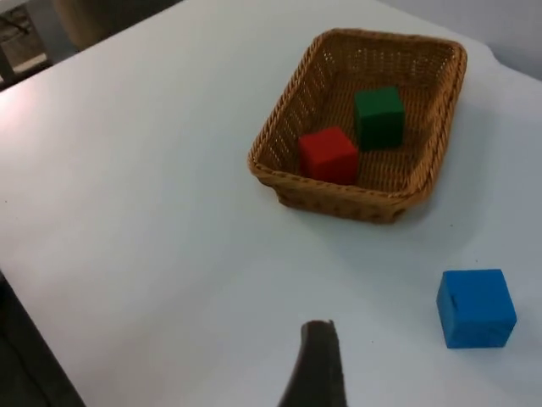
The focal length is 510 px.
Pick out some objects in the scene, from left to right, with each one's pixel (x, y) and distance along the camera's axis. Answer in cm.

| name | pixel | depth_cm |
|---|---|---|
| red cube | [327, 155] | 54.4 |
| green cube | [379, 114] | 57.9 |
| brown wicker basket | [428, 73] | 67.4 |
| blue cube | [476, 309] | 42.8 |

